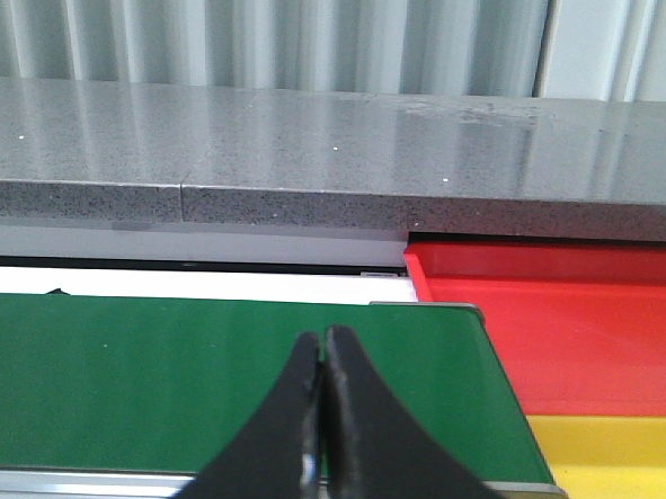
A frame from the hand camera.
I can touch the yellow tray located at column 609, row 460 with my fingertips by moving 171 millimetres right, 185 millimetres down and 172 millimetres forward.
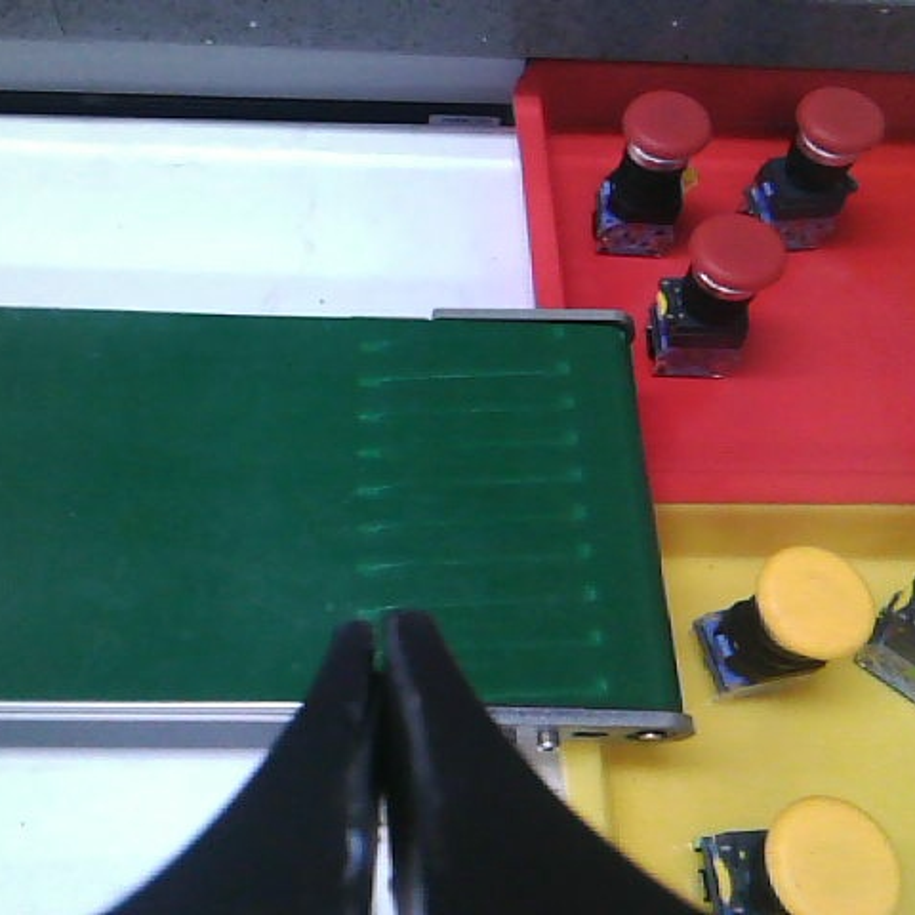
I can touch the yellow tray located at column 837, row 734 with my fingertips by moving 171 millimetres right, 162 millimetres down and 201 millimetres forward.
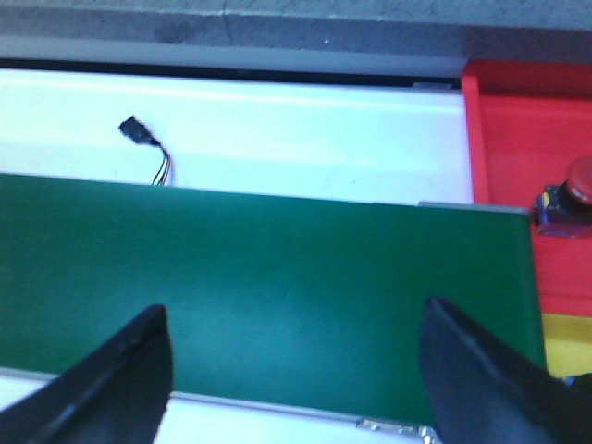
I can touch the red plastic tray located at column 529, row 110 with my fingertips by moving 220 millimetres right, 7 millimetres up and 349 millimetres forward.
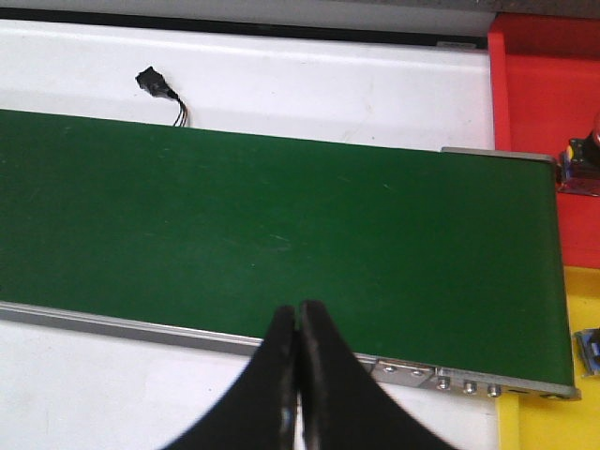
I can touch the red plastic tray located at column 545, row 56 with my fingertips by moving 234 millimetres right, 56 millimetres up and 379 millimetres forward.
